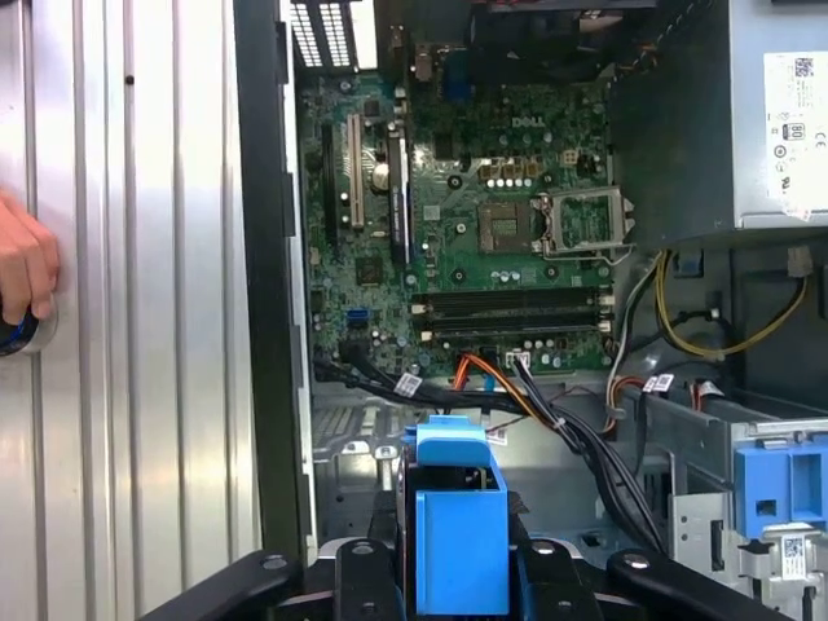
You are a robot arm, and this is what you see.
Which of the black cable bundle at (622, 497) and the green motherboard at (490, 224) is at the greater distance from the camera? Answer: green motherboard
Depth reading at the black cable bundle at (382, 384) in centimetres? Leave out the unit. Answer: 36.0
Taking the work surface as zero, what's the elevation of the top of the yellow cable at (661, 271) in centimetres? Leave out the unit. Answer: 8.5
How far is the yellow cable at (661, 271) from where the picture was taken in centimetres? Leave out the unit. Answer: 40.4
